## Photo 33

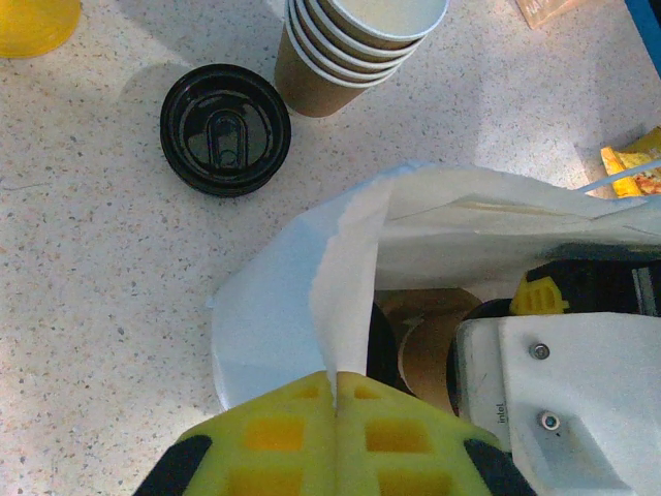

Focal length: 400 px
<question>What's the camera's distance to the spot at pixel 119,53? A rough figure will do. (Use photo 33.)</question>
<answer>30 centimetres</answer>
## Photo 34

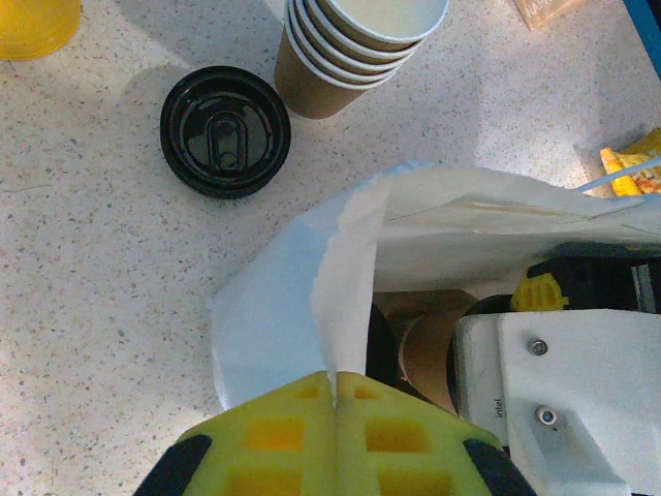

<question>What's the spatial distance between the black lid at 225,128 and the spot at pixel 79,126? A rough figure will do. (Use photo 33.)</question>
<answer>11 centimetres</answer>
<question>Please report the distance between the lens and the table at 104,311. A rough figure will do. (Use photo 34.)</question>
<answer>28 centimetres</answer>
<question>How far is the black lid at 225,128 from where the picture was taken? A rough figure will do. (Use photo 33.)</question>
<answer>30 centimetres</answer>
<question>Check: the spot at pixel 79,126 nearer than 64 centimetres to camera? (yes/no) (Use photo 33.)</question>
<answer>yes</answer>
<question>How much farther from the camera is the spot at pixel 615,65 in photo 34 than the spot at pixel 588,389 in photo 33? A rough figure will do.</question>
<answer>39 centimetres</answer>
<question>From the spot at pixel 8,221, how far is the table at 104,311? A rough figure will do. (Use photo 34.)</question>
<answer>9 centimetres</answer>
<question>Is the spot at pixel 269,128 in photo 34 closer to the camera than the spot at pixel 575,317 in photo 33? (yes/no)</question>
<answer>no</answer>
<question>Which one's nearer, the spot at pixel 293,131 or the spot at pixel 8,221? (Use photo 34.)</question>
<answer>the spot at pixel 8,221</answer>
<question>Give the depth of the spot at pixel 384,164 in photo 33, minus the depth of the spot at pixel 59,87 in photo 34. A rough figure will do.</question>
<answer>9 centimetres</answer>
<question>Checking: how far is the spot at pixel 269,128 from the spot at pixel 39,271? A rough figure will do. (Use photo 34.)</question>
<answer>19 centimetres</answer>
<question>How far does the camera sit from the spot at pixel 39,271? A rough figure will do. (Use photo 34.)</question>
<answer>27 centimetres</answer>
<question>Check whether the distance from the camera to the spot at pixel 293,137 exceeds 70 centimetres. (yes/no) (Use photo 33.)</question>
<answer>no</answer>
